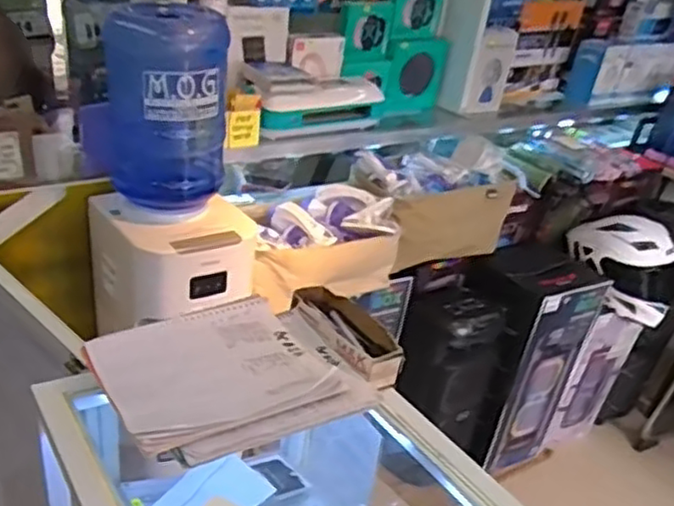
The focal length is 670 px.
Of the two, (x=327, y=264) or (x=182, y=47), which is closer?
(x=182, y=47)

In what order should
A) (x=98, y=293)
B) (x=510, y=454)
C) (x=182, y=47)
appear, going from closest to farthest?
(x=182, y=47), (x=98, y=293), (x=510, y=454)

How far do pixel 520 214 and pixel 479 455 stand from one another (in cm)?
78.0

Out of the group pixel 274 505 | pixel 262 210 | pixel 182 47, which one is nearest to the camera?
pixel 274 505

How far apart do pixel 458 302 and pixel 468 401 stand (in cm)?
30.9

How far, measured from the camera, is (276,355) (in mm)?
810

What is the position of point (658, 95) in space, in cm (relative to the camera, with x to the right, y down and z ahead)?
(109.6, -51.6, 273.9)

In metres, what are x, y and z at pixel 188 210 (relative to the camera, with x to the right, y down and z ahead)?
(-0.338, -0.093, 1.529)

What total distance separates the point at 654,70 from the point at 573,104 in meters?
0.274

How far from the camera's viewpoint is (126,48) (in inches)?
54.30

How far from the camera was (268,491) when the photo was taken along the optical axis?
895 millimetres

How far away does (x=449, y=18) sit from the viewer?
2.390 metres

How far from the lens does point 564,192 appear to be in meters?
2.319

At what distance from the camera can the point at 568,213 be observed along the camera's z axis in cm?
237.3

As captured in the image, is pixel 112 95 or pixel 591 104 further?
pixel 591 104

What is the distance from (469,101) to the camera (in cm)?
238.6

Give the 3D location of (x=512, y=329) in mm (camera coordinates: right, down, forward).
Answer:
(501, 238, 2081)

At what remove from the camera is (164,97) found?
1382mm

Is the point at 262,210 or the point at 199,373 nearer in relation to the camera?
the point at 199,373

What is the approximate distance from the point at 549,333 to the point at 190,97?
50.00 inches

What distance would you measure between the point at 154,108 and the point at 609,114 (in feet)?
6.182

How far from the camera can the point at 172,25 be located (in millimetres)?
1387

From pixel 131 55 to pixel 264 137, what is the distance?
1.887 ft
